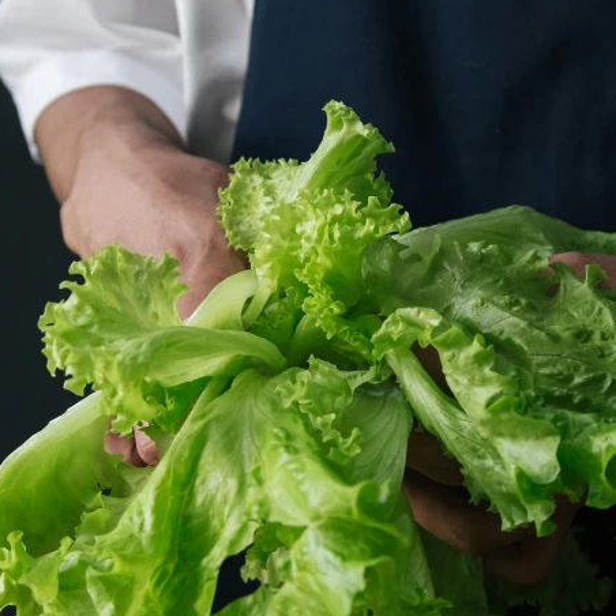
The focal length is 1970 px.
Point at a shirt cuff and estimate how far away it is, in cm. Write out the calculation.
Location: (89, 77)
Opposite edges: (14, 89), (177, 86)
Apparent size = √((177 − 14)² + (89 − 86)²) = 163 px
True size ≈ 10.6 cm
Distance from the camera = focal length × true size / apparent size = 1970 × 10.6 / 163 = 128.1 cm
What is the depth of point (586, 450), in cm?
83.3
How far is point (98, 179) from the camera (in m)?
1.16
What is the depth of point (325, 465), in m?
0.82
